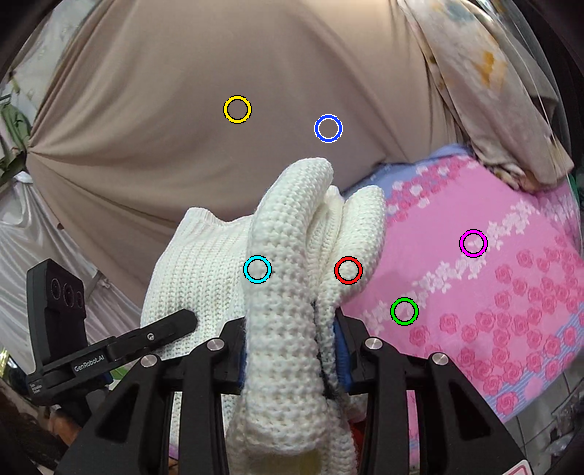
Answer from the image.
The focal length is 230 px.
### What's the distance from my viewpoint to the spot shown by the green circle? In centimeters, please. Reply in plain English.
Around 36.3cm.

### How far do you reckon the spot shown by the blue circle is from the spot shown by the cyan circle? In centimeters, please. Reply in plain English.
Around 58.6cm, point to point.

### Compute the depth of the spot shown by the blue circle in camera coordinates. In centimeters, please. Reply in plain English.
The camera is 56.0cm from the spot shown by the blue circle.

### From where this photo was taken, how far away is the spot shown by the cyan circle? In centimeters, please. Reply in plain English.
Close to 9.1cm.

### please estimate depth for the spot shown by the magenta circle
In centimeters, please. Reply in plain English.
Maybe 33.9cm.

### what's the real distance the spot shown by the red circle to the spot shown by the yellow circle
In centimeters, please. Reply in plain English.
~57.0cm

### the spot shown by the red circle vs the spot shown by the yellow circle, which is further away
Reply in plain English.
The spot shown by the yellow circle lies farther out.

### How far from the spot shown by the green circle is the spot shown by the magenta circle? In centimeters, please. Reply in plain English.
19.3cm

